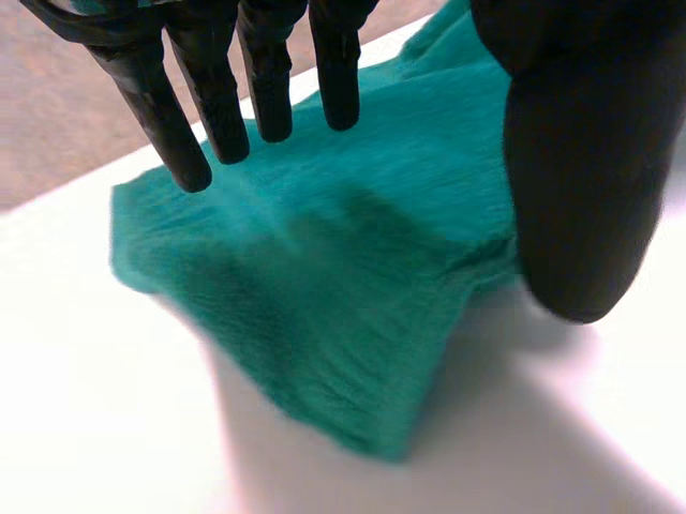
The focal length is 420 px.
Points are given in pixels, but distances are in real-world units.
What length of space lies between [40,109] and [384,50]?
1.622 ft

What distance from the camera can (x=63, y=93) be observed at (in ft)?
1.909

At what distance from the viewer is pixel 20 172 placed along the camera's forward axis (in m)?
0.601

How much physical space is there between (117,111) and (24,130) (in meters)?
0.124

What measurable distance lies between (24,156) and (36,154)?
0.054 ft

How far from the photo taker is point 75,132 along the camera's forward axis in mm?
606

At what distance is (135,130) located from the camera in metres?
0.631

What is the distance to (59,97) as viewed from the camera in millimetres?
582

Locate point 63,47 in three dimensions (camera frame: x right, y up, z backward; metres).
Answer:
(-0.377, 0.287, -0.561)

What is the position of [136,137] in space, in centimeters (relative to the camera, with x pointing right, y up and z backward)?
(-31.5, 18.7, -63.5)

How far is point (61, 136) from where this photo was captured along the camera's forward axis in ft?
1.973

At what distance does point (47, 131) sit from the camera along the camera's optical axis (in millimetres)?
593

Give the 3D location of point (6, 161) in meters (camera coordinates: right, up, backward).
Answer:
(-0.477, 0.141, -0.590)

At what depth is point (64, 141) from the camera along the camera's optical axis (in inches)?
23.83

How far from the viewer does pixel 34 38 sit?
547 millimetres
